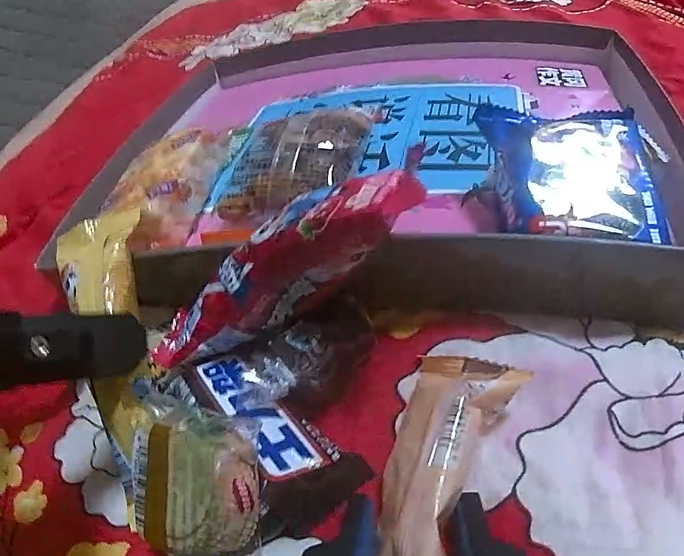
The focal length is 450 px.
Give me the range from the camera to point column 178, row 85.
Options: 26.3 cm | 39.9 cm

39.9 cm

Give me the range from the camera to the red packet at column 297, row 267.
Options: 54.7 cm | 12.5 cm | 114.5 cm | 26.1 cm

12.5 cm

Give me the range from the camera to the tan packet at column 444, row 459.
Options: 5.8 cm | 3.3 cm | 10.1 cm

10.1 cm

Give me the range from the camera to the green cake at column 201, row 495.
Options: 48.2 cm | 17.0 cm | 28.6 cm | 10.1 cm

10.1 cm

Give me the range from the camera to the brown bar at column 282, row 436.
Options: 6.8 cm | 3.6 cm | 12.9 cm | 24.3 cm

12.9 cm

Give me the range from the camera to the blue packet at column 592, row 178.
Options: 24.7 cm | 13.6 cm

13.6 cm

Give me the depth of point column 297, row 276.
Options: 4.7 cm | 12.7 cm | 2.8 cm | 7.7 cm

12.7 cm

